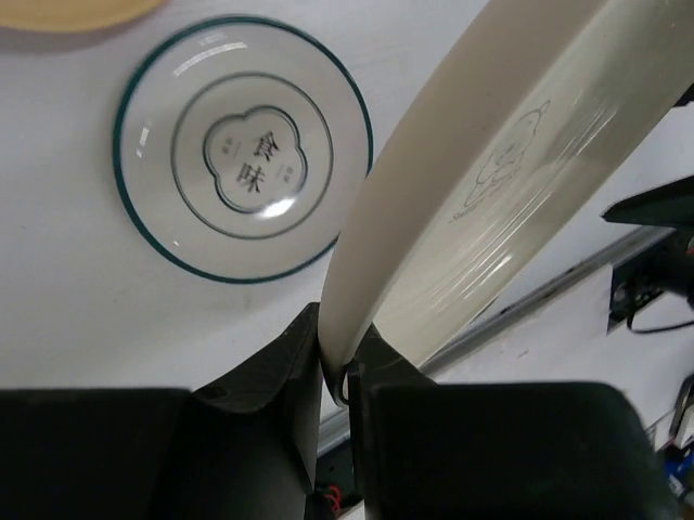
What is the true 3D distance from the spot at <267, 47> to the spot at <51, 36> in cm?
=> 12
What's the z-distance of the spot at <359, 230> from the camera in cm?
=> 9
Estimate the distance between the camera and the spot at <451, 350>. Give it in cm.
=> 49
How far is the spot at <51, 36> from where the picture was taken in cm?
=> 23
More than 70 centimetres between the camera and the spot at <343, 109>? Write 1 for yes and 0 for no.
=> 0
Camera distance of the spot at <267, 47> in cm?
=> 28
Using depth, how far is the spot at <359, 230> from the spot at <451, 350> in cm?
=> 43
